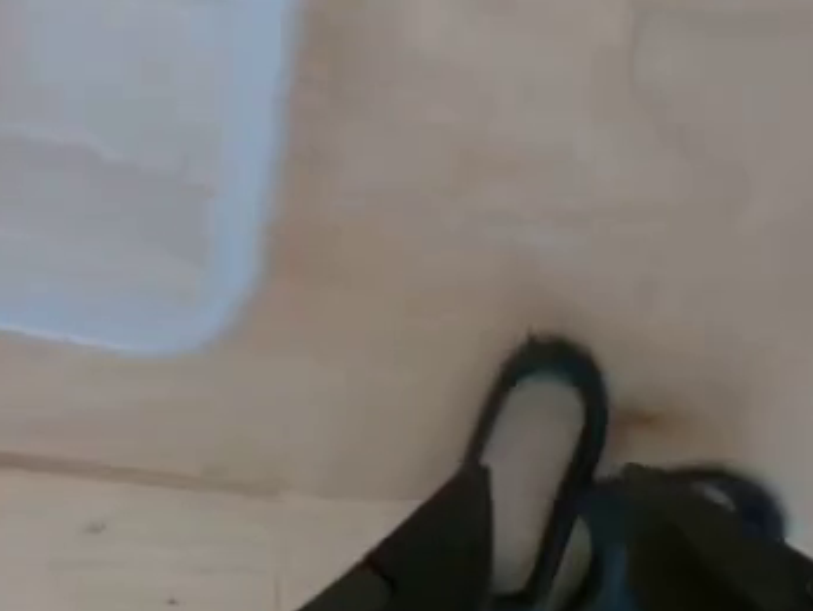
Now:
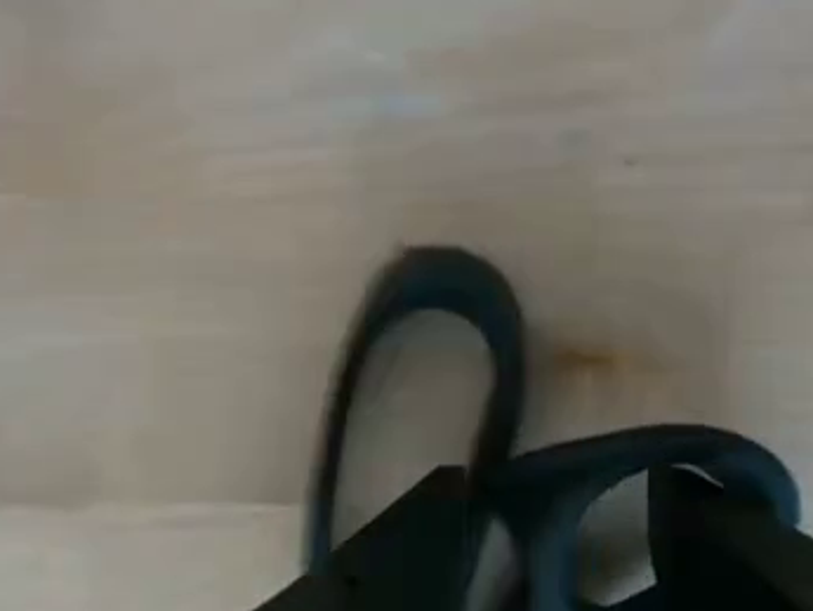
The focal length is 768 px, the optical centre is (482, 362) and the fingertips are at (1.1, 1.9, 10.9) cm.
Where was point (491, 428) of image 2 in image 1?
[578, 460]
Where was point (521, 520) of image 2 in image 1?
[601, 520]
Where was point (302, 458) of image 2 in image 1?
[448, 472]
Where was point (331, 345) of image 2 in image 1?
[476, 395]
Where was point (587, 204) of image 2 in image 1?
[656, 315]
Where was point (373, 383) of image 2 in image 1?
[503, 423]
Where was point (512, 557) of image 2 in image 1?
[590, 550]
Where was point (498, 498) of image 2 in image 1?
[580, 508]
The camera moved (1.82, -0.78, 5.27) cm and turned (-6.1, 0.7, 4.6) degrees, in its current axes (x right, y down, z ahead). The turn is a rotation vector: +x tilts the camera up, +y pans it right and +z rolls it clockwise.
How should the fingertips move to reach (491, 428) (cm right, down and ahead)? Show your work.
Same point in image 1: (578, 460)
Lens distortion: small
Without the rotation = (578, 460) rotated by (6.1, -0.7, -4.6) degrees = (572, 370)
Disparity in x = 572 − 491 = 81 px
Pixels from centre = 572 − 482 = 90 px
Depth = (focal length × move right − pixels from centre × move ahead) ÷ disparity = (768 × 1.82 − 90 × 5.27) ÷ 81 = (1397.76 − 474.3) ÷ 81 = 923.46 ÷ 81 = 11.4 cm
Right of the camera = (x − centre x) × depth ÷ focal length = (491 − 482) × 11.4 ÷ 768 = 0.1 cm
Down from the camera = (y − centre y) × depth ÷ focal length = (428 − 362) × 11.4 ÷ 768 = 1.0 cm
From the fingertips = (right, down, depth) − fingertips = (0.1, 1.0, 11.4) − (1.1, 1.9, 10.9) = (-1.0, -0.9, 0.5) cm
If I closed now, would that point be between the fingertips? maybe
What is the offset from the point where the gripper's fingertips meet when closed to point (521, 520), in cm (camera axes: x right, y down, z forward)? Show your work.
Same point in image 1: (601, 520)
Lens distortion: small
Without the rotation = (601, 520) rotated by (6.1, -0.7, -4.6) degrees = (598, 427)
Disparity in y = 427 − 520 = -93 px
Pixels from centre = 427 − 362 = 65 px
Depth = (focal length × move down − pixels from centre × move ahead) ÷ disparity = (768 × (-0.78) − 65 × 5.27) ÷ (-93) = (-599.04 − 342.55) ÷ (-93) = -941.59 ÷ (-93) = 10.1 cm
Right of the camera = (x − centre x) × depth ÷ focal length = (521 − 482) × 10.1 ÷ 768 = 0.5 cm
Down from the camera = (y − centre y) × depth ÷ focal length = (520 − 362) × 10.1 ÷ 768 = 2.1 cm
From the fingertips = (right, down, depth) − fingertips = (0.5, 2.1, 10.1) − (1.1, 1.9, 10.9) = (-0.6, 0.2, -0.8) cm
If I closed now, would that point be between the fingertips? yes
